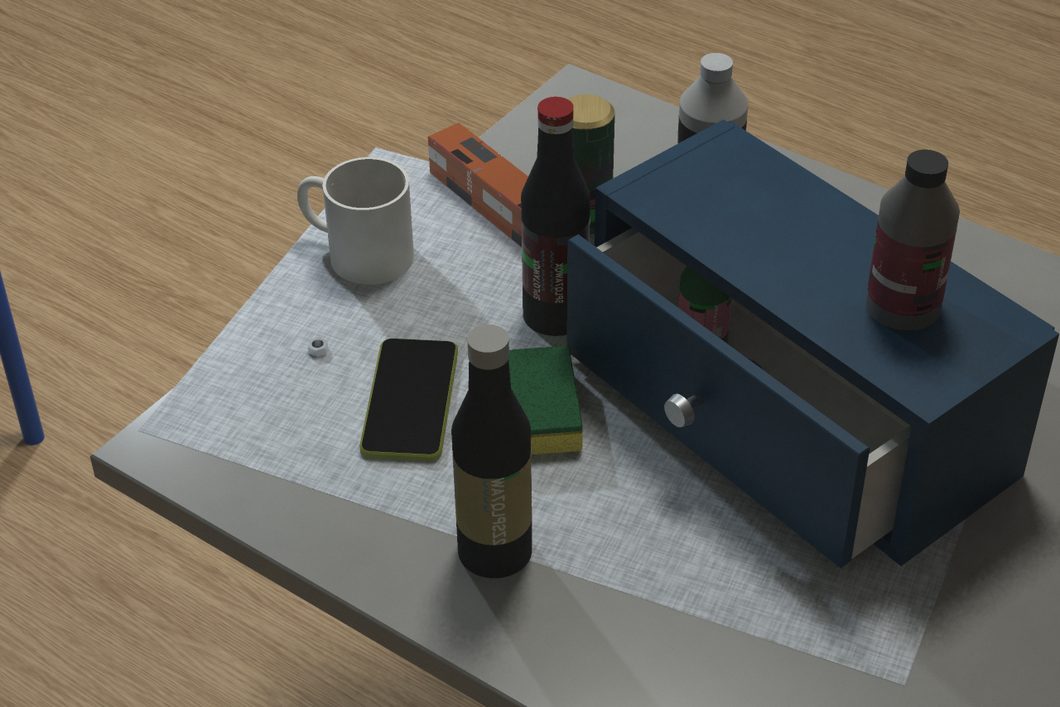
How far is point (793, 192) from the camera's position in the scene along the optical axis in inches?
61.72

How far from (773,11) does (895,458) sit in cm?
200.2

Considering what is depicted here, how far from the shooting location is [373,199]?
1758 millimetres

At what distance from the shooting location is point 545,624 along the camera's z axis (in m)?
1.44

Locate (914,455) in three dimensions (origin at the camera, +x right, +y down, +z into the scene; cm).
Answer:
(29.0, 7.7, 139.5)

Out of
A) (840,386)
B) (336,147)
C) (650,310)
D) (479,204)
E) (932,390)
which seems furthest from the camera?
(336,147)

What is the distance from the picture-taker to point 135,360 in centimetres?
263.8

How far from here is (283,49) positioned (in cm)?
321.4

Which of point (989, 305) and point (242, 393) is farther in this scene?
point (242, 393)

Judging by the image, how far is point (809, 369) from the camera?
5.302ft

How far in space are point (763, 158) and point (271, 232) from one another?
4.534ft

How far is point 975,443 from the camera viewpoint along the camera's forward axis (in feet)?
4.72

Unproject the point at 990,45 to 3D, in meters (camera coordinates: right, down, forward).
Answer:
(0.796, -0.534, 3.204)

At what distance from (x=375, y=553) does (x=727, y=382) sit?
1.029ft

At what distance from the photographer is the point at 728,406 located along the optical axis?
1.47 meters

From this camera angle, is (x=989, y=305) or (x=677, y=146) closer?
(x=989, y=305)

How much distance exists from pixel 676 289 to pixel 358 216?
0.973 ft
